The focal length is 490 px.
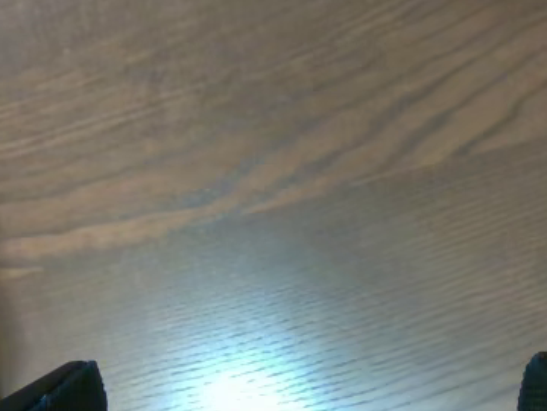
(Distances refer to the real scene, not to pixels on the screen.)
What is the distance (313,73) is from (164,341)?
202mm

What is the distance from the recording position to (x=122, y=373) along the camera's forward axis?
34.2cm

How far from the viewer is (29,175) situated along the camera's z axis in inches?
13.47

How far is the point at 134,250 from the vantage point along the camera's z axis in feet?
1.099

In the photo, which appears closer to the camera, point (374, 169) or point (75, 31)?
point (374, 169)

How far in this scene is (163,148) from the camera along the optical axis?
328 millimetres

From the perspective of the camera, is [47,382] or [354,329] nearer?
[47,382]

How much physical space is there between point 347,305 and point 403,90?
0.462 feet

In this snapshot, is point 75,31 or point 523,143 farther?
point 75,31

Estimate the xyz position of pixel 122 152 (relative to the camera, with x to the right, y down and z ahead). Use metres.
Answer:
(-0.098, -0.034, 0.332)

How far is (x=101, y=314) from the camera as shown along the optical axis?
1.120ft

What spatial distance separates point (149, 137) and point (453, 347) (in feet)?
0.787

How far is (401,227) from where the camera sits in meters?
0.309

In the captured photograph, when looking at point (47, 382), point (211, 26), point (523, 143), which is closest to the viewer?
point (47, 382)

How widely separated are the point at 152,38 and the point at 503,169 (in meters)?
0.238

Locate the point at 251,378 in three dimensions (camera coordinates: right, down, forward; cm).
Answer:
(-1.4, 11.5, 32.9)

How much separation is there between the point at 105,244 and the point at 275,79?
157 millimetres

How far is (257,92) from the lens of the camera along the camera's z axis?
31.7 cm

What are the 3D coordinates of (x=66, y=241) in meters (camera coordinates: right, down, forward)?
(-0.139, 0.024, 0.341)

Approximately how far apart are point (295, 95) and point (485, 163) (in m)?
0.127

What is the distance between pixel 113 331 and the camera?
13.42 inches

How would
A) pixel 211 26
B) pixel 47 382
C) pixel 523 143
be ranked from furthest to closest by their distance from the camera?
pixel 211 26, pixel 523 143, pixel 47 382

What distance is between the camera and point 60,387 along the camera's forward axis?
0.083 meters
